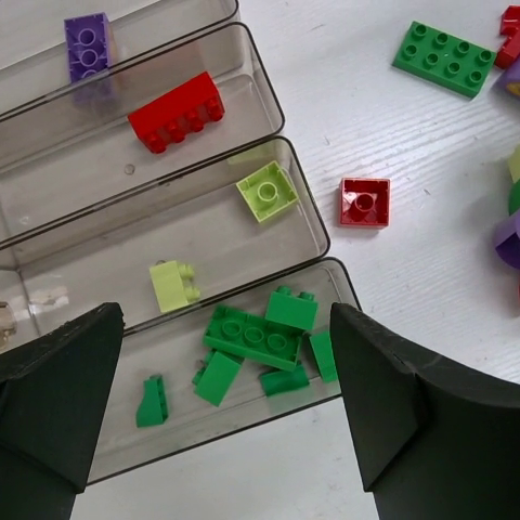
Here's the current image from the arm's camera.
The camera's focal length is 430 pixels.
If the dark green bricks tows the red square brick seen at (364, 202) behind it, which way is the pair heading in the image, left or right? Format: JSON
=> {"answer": "left"}
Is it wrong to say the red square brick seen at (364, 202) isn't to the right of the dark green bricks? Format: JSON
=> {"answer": "yes"}
